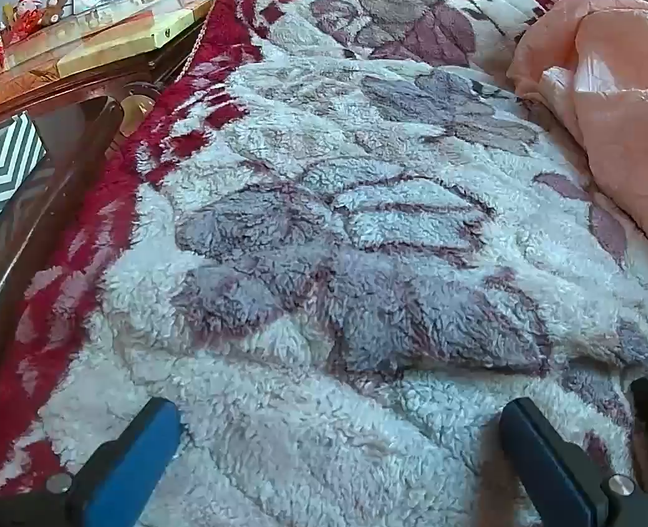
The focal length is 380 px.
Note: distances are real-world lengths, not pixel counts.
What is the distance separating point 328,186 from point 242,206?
0.040 m

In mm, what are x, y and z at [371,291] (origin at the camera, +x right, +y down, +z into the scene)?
(15, 9, 119)

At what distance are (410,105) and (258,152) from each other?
0.111 metres

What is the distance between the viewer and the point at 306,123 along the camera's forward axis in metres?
0.212

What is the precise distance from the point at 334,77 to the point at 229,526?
27.8 cm

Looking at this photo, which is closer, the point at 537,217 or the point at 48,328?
the point at 48,328

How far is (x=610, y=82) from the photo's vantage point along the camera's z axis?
0.724 ft

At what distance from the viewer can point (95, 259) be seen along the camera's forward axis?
15.0 centimetres

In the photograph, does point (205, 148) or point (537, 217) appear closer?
point (537, 217)

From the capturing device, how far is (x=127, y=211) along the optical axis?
17.4cm

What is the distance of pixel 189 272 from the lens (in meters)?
0.130

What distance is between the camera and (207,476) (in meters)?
0.092

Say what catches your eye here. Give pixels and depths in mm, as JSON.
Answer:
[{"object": "fleece blanket", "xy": [345, 211], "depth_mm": 158}]

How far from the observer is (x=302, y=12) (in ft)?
1.117

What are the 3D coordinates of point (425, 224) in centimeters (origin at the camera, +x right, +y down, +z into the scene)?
(4.1, -1.6, 15.2)

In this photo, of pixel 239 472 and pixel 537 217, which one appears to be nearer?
pixel 239 472

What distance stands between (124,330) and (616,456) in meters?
0.175

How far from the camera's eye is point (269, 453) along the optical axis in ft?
0.314
